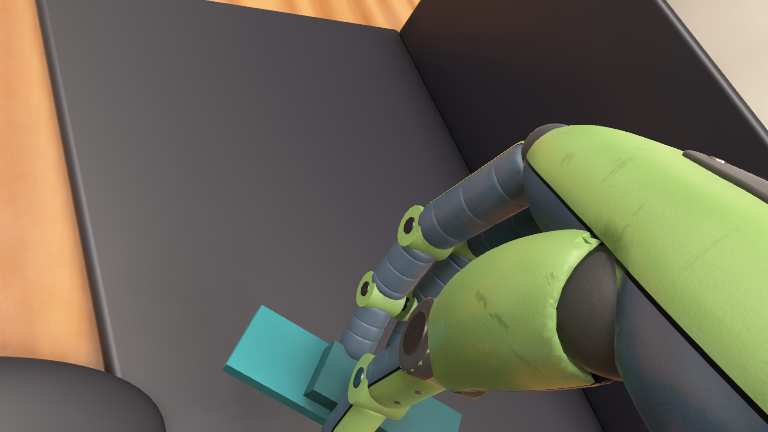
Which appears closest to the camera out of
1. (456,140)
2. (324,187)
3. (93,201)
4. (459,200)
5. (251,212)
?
(459,200)

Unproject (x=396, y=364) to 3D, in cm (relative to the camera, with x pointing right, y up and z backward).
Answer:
(0.4, -4.2, -13.5)

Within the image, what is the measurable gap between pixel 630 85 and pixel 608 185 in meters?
0.28

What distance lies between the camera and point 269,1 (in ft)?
1.48

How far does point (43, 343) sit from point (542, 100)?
1.178ft

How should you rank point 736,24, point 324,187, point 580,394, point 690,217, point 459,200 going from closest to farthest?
point 690,217 < point 459,200 < point 324,187 < point 580,394 < point 736,24

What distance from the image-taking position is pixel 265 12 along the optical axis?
417 millimetres

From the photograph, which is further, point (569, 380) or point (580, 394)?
point (580, 394)

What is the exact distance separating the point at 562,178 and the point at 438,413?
125 mm

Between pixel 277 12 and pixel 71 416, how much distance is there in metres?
0.35

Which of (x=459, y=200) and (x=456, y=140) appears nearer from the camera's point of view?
(x=459, y=200)

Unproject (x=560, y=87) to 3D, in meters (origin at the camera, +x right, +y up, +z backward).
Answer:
(0.134, 0.097, -0.363)

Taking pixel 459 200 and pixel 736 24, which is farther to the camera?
pixel 736 24

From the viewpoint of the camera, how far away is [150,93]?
1.046ft

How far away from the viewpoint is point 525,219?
15.2 centimetres

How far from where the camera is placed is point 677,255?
2.53 inches

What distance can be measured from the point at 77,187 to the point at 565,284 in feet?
0.90

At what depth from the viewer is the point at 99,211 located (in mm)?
265

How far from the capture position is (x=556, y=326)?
0.08 m

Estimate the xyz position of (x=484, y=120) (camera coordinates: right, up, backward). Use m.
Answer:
(0.089, 0.085, -0.425)

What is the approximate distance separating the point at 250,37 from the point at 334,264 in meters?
0.21

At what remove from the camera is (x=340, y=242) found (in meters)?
0.34

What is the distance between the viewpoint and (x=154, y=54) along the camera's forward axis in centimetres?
33.6
